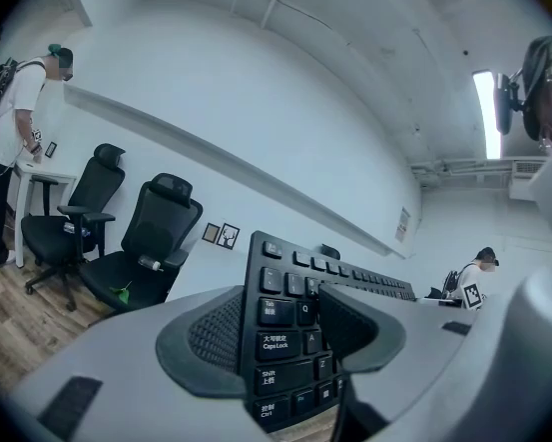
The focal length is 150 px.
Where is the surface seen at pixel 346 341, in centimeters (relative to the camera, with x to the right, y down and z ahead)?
(3.6, 6.4, 6.2)

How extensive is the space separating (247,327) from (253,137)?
0.689 metres

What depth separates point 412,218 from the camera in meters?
1.286

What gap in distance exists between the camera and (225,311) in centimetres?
7.1

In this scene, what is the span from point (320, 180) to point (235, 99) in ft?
1.853

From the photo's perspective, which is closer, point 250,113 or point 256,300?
point 256,300

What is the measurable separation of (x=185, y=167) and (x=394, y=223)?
1.615m

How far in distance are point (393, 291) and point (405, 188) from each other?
1391 mm

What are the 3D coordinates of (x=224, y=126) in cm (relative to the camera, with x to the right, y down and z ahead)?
(-21.8, -38.8, 54.7)

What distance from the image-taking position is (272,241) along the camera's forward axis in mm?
111

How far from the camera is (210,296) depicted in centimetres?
7.5

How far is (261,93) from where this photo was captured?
1.858 feet

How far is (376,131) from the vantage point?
742 mm

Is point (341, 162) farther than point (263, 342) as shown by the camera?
Yes

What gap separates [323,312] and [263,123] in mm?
724

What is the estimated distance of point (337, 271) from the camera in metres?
0.121

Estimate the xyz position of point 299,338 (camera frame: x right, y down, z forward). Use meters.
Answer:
(0.015, 0.079, 0.085)

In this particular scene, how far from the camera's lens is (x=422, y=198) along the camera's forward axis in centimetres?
115.6

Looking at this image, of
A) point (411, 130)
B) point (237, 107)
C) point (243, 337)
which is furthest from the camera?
point (411, 130)

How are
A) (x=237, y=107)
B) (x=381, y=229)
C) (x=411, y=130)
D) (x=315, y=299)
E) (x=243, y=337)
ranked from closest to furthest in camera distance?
1. (x=243, y=337)
2. (x=315, y=299)
3. (x=237, y=107)
4. (x=411, y=130)
5. (x=381, y=229)

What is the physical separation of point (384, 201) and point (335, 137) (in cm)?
70.7

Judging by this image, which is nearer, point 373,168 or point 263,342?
point 263,342

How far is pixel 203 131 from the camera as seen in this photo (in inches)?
20.43
